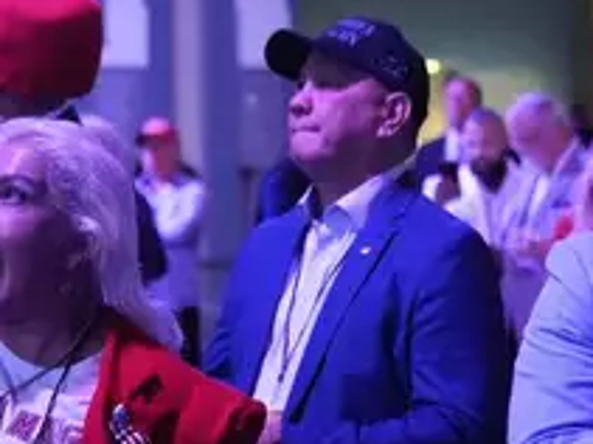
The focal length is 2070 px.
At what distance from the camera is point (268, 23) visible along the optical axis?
16.2 metres

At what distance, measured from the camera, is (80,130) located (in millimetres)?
2555

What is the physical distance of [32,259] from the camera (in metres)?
2.41

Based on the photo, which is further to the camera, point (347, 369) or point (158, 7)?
point (158, 7)

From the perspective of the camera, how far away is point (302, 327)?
3.17 m

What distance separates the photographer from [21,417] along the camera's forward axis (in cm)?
241

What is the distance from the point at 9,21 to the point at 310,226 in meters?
0.58

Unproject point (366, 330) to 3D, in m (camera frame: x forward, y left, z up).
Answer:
(3.05, -0.10, -0.16)

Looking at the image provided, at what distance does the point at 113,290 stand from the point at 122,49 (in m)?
13.0

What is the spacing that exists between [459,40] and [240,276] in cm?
1634

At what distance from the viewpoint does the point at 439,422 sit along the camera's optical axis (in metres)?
2.97

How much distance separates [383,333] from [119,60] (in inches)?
493

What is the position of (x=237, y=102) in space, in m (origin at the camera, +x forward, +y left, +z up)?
(15.91, 0.45, 0.92)

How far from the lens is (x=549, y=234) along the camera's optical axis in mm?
8111

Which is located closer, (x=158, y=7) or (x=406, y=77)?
(x=406, y=77)

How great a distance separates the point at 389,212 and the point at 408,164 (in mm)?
168

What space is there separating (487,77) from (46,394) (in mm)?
16953

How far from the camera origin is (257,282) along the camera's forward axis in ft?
10.7

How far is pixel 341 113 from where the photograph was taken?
318 centimetres

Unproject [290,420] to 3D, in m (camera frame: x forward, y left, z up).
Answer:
(3.06, 0.01, -0.29)
